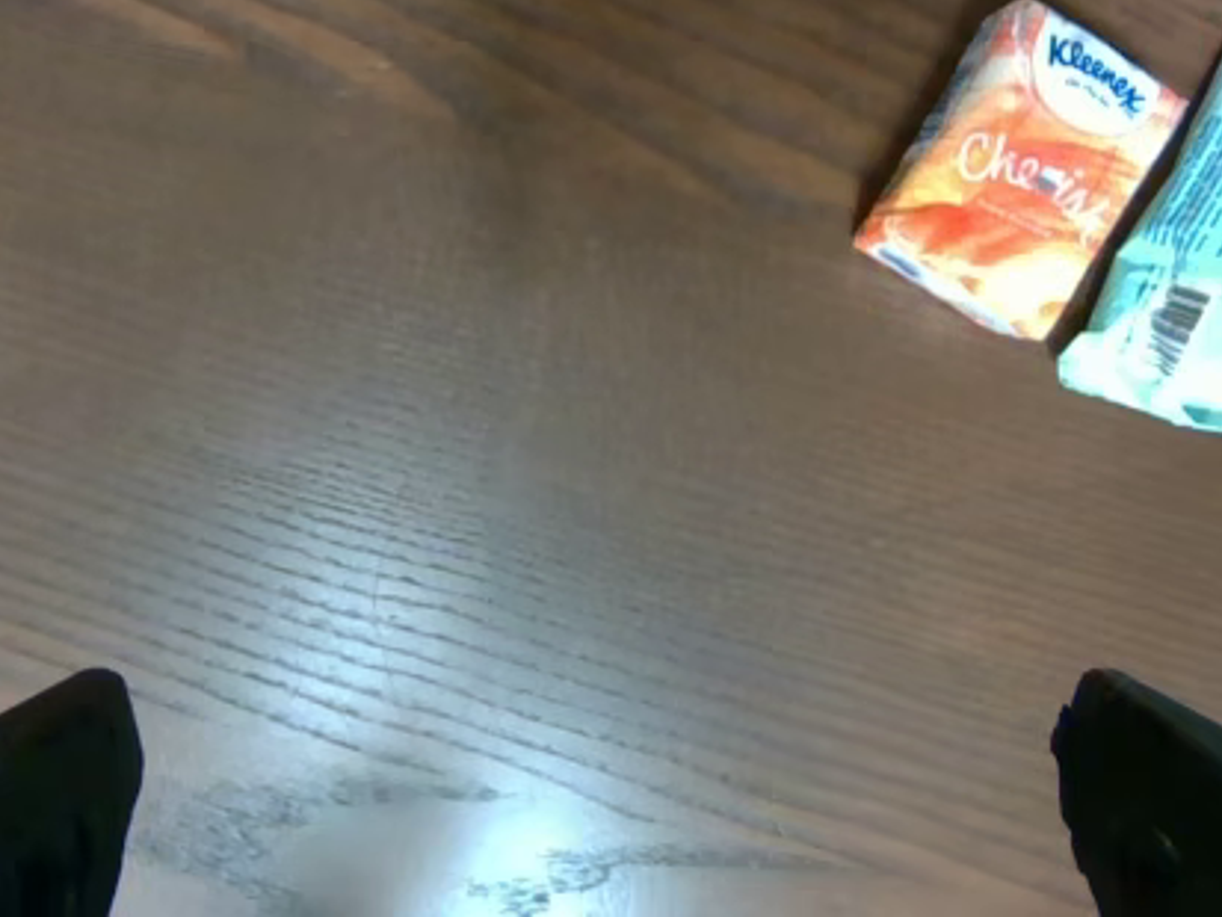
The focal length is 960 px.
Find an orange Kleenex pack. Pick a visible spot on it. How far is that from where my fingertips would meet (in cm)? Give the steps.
Where the fingertips would meet: at (581, 727), depth ~ 9.5 cm
Orange Kleenex pack: at (1051, 122), depth ~ 23.9 cm
Ahead = object depth - fingertip depth = 23.9 - 9.5 = 14.4 cm
Right of the fingertips ~ 11.6 cm
Down from the fingertips ~ -10.0 cm
Distance = sqrt(ahead**2 + right**2 + down**2) = sqrt(14.4**2 + 11.6**2 + (-10.0)**2) = 21.0 cm
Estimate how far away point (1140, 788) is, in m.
0.078
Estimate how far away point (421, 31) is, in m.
0.260
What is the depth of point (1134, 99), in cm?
24.1
